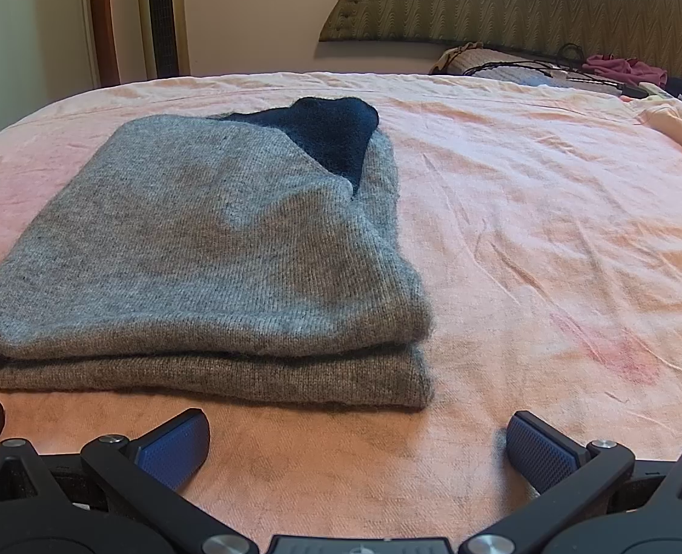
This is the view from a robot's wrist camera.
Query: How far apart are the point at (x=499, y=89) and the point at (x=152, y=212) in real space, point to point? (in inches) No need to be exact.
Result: Straight line: 22 in.
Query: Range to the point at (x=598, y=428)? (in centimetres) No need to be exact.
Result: Estimated at 13 cm.
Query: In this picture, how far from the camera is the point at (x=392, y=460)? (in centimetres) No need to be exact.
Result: Looks like 13 cm.
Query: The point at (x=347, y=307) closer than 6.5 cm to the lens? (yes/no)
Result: no
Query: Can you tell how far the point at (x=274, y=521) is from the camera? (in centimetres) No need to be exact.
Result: The camera is 11 cm from the point at (x=274, y=521).
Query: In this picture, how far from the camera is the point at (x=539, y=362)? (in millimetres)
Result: 161 mm from the camera.
